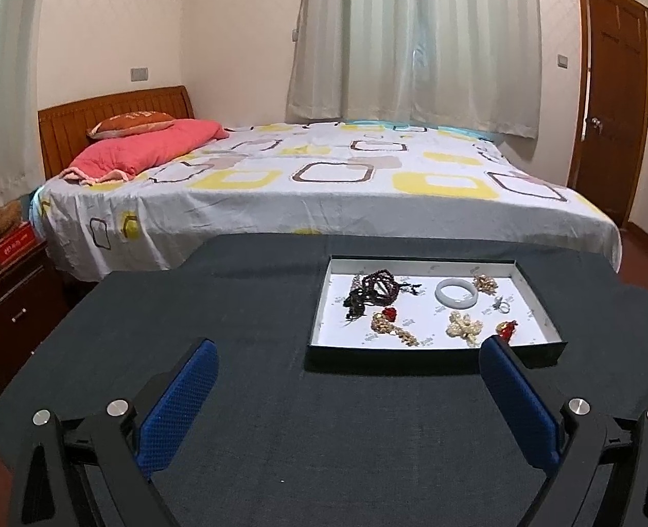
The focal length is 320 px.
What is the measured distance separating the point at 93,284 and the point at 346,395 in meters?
1.115

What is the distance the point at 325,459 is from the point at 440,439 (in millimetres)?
114

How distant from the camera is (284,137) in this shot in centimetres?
150.1

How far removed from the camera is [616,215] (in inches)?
70.02

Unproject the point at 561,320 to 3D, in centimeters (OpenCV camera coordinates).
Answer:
(36.4, 9.3, 38.4)

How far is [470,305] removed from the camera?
0.433 metres

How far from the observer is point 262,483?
0.235 metres

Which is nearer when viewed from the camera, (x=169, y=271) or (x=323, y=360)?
(x=323, y=360)

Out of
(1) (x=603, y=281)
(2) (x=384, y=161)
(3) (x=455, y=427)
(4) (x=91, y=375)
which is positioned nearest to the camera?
(3) (x=455, y=427)

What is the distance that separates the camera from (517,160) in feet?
5.931

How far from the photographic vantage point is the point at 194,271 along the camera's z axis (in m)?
0.560

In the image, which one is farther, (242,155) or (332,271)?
(242,155)

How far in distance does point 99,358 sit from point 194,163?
0.916m

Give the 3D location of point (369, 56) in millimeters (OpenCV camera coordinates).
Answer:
(255, -1252, 1615)

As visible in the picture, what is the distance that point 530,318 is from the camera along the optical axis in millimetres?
397

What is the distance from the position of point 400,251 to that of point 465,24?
1.752 meters

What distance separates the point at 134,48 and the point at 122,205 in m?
1.416

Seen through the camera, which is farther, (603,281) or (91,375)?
(603,281)

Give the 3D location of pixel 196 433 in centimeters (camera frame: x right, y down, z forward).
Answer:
(-13.6, 17.7, 27.9)

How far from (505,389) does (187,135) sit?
1.632 metres

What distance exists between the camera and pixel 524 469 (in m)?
0.213

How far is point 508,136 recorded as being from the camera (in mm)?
1731

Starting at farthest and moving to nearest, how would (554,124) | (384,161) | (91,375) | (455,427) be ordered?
(554,124), (384,161), (91,375), (455,427)
